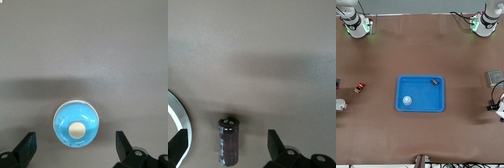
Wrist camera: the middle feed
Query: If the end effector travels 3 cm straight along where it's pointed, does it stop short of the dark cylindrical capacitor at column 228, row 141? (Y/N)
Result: N
